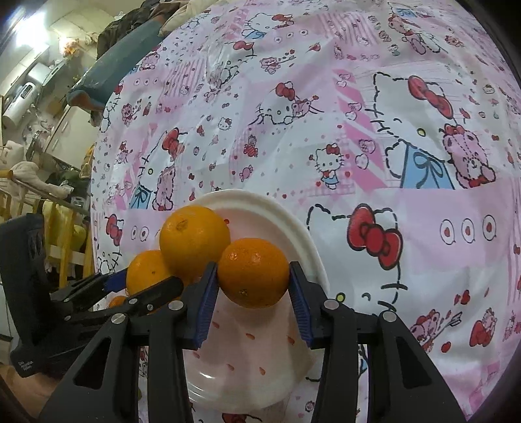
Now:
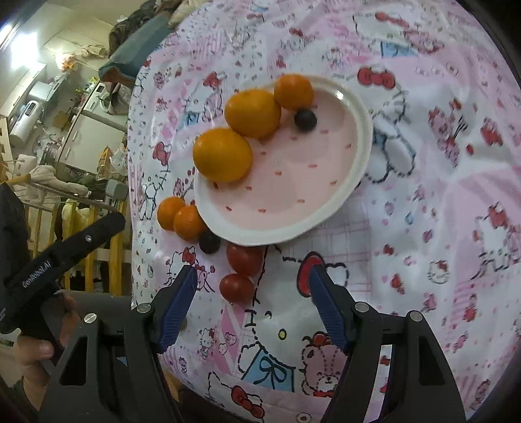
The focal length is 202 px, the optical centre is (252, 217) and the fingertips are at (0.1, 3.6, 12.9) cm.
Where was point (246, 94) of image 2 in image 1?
[182, 223]
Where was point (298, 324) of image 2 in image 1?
out of view
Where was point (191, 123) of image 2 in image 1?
[141, 205]
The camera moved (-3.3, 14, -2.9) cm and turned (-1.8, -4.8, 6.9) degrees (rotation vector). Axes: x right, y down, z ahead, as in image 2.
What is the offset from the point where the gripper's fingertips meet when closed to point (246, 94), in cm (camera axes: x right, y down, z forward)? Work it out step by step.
Same point in image 1: (182, 223)
Lens distortion: too large to triangulate
Estimated depth ~ 18.4 cm
Right of the camera ~ -0.7 cm
Down from the camera ~ -13.0 cm
From the fingertips = (right, down, depth) - fingertips = (-0.7, -13.0, 18.4) - (0.1, 3.6, 12.9) = (-0.8, -16.6, 5.5) cm
Between the fingers? no
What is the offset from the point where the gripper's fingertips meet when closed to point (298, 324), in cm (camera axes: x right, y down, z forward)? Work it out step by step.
Same point in image 1: out of view, so can't triangulate
Estimated depth ~ 14.3 cm
Right of the camera ~ 3.7 cm
Down from the camera ~ 8.7 cm
From the fingertips = (right, down, depth) - fingertips = (3.7, 8.7, 14.3) - (0.1, 3.6, 12.9) = (3.6, 5.1, 1.4) cm
Between the fingers? no
